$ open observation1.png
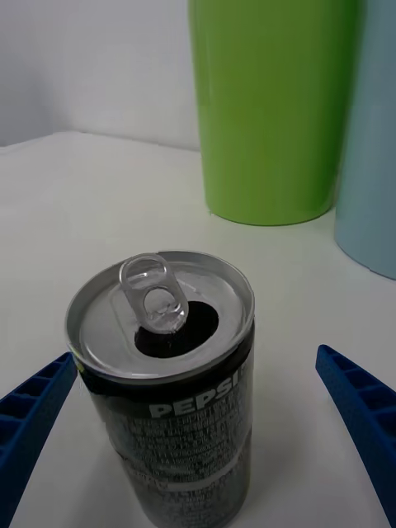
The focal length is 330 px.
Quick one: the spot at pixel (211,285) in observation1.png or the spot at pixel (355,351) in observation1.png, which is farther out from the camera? the spot at pixel (355,351) in observation1.png
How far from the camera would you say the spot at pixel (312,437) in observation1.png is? 15.4 cm
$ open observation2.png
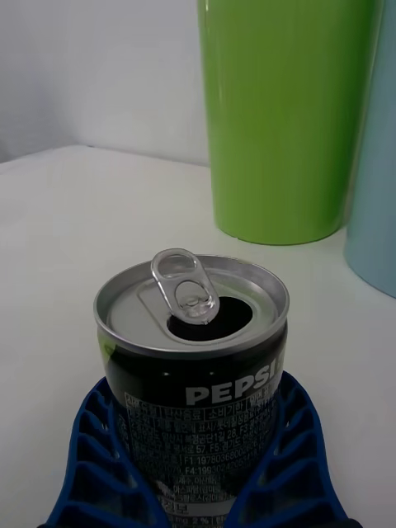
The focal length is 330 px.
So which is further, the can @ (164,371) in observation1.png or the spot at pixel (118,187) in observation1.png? the spot at pixel (118,187) in observation1.png
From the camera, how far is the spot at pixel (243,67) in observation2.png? 25.1 cm
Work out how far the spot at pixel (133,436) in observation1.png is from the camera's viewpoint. 8.4 cm
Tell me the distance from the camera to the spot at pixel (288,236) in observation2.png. 32.0 cm
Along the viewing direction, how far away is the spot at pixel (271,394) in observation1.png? 17.5 cm
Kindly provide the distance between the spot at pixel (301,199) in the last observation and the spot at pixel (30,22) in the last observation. 78.6 cm
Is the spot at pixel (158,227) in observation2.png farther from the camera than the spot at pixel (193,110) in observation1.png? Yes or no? no
